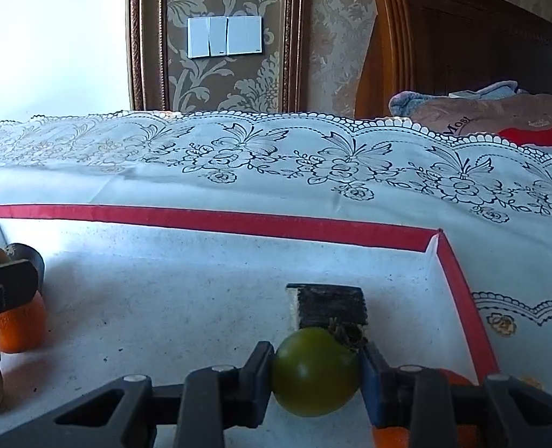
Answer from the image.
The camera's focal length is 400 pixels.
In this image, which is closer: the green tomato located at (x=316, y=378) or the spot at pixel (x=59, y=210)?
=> The green tomato located at (x=316, y=378).
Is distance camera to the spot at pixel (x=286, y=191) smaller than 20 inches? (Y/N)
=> Y.
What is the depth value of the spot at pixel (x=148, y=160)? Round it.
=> 16 inches.
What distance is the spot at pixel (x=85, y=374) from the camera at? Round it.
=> 7 inches.
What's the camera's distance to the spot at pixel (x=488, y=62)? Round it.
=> 48 inches.
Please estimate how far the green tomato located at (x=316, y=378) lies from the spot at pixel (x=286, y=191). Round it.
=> 9 inches.
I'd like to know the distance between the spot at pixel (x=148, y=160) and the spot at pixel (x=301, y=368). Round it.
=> 13 inches.
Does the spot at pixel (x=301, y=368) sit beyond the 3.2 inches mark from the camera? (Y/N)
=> Y.
